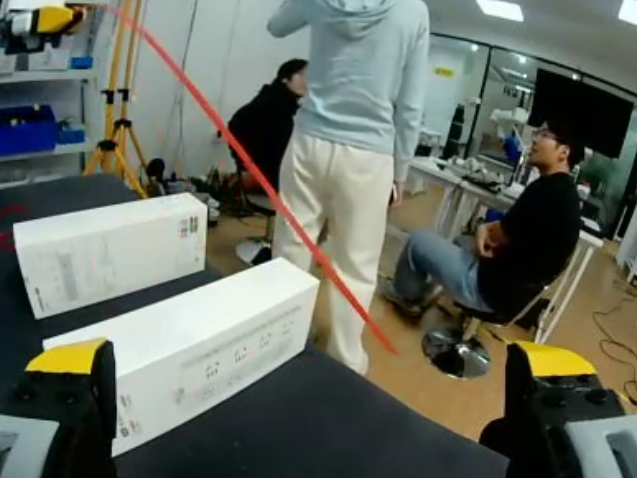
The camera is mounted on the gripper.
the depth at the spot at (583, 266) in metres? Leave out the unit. 1.28
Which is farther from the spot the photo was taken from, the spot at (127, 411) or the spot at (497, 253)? spot at (497, 253)
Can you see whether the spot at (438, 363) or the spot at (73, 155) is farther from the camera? spot at (73, 155)
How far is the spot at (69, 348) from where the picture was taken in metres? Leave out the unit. 0.08
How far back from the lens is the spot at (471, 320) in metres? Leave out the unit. 1.50
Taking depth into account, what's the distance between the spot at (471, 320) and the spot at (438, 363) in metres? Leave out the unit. 0.25
